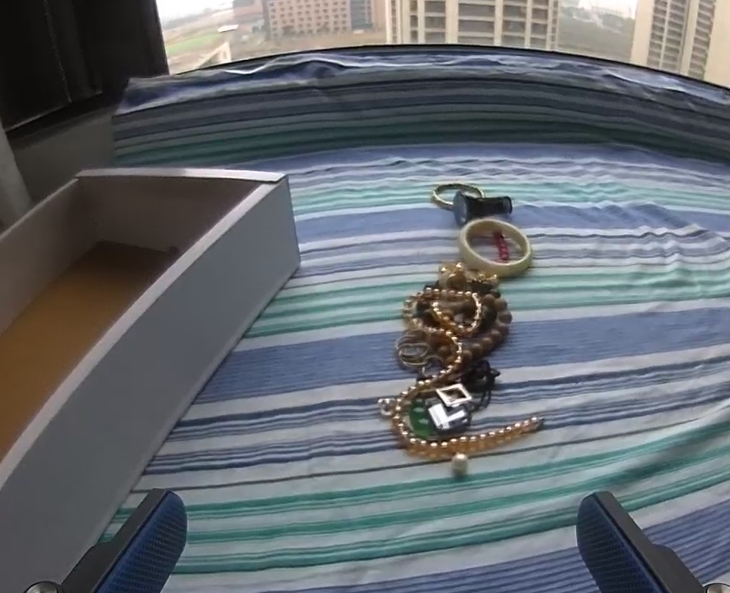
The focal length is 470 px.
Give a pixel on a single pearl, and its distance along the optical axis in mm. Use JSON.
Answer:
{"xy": [460, 468], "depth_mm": 283}

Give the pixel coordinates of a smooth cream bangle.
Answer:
(497, 248)

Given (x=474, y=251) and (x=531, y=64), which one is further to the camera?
(x=531, y=64)

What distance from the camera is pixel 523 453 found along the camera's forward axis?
0.957 ft

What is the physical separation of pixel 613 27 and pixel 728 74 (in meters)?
0.33

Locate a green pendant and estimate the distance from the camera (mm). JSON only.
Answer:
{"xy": [421, 422], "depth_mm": 316}

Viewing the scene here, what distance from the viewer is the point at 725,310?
391 millimetres

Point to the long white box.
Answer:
(80, 345)

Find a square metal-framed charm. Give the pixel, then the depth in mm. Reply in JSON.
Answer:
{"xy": [453, 396], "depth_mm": 321}

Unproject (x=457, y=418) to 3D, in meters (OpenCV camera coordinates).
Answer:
(0.064, 0.084, 0.313)

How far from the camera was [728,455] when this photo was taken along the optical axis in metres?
0.27

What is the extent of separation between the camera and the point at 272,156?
710 mm

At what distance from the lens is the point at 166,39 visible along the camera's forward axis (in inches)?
29.21

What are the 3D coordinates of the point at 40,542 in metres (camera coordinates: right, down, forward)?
(-0.198, 0.138, 0.201)

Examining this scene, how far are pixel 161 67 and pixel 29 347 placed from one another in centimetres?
60.0

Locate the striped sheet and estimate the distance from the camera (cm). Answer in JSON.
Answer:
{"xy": [610, 345], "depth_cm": 36.4}

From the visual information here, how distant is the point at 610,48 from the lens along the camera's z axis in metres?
0.81

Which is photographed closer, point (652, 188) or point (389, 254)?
point (389, 254)

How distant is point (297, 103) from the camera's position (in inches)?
26.80

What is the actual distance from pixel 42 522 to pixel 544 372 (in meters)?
0.37

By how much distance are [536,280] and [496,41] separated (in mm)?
632

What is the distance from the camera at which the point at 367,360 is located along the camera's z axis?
365 mm

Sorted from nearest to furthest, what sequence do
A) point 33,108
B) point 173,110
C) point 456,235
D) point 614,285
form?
point 614,285
point 456,235
point 173,110
point 33,108
